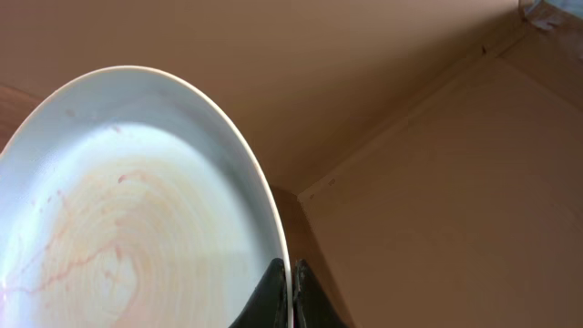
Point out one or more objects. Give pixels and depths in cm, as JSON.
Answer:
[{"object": "plate", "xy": [137, 210], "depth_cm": 12.9}]

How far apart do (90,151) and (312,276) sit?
0.405 ft

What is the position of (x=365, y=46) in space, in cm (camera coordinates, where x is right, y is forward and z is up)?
(15.3, 58.5, 23.2)

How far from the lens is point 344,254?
802 millimetres

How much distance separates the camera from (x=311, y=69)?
58.0 centimetres

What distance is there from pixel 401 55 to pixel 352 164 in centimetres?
33.2

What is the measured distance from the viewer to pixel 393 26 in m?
0.573

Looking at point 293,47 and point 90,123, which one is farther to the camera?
point 293,47

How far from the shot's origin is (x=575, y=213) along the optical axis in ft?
1.934

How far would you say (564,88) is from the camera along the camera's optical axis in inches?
25.75

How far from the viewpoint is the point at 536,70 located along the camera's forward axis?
0.688 meters

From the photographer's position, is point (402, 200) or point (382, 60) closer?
point (382, 60)

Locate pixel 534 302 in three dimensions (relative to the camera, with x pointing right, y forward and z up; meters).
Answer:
(0.488, 0.583, -0.277)

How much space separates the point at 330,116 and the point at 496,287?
0.514m

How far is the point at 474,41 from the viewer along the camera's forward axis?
0.700m

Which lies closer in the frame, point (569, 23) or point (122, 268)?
point (122, 268)

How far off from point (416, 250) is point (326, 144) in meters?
0.344

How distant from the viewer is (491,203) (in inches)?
26.12
